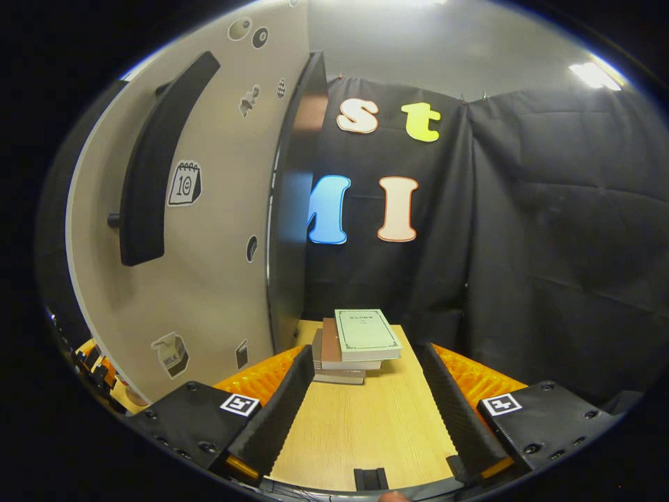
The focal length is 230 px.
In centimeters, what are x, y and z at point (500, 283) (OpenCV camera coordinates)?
(56.6, 12.6, 60.4)

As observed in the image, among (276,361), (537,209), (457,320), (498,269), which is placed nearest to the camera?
(276,361)

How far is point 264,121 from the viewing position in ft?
0.839

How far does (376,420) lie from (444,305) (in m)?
0.646

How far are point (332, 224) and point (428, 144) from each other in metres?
0.565

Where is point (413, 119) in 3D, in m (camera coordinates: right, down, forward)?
(0.319, -0.663, 0.778)

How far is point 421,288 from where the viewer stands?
2.734 ft

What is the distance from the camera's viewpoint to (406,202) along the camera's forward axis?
0.806 m

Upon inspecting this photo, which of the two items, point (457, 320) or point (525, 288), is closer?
point (525, 288)

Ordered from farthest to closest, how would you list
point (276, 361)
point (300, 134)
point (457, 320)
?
point (457, 320), point (300, 134), point (276, 361)

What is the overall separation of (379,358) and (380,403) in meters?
0.133

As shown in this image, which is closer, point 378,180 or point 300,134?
point 300,134

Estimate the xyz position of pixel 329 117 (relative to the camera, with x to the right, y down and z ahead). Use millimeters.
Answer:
(-45, -615, 761)

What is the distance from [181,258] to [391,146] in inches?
34.12

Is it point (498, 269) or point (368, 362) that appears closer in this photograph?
point (368, 362)

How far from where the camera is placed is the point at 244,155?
9.20 inches

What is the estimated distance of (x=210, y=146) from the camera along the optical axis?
0.535 feet

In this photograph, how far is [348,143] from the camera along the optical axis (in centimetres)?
77.4

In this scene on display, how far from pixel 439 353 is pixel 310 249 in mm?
703

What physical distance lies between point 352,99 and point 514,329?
47.72 inches

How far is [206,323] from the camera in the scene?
0.620ft

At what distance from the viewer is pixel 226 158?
0.198 metres

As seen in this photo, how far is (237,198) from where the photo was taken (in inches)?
9.64
